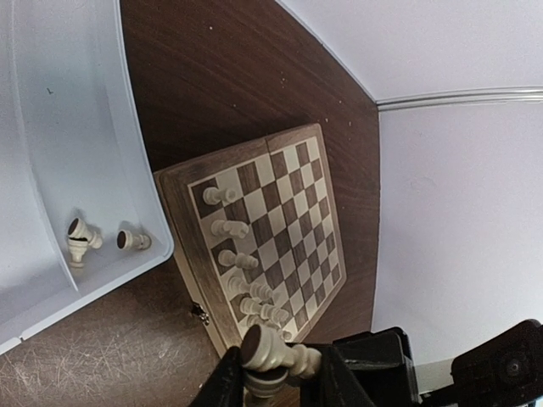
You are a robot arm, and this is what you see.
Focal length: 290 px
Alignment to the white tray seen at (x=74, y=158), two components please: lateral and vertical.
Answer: left: 15.8 centimetres / up: 5.1 centimetres
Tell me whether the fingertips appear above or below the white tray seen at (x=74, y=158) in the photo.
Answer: below
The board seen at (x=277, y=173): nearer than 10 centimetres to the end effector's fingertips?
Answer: no
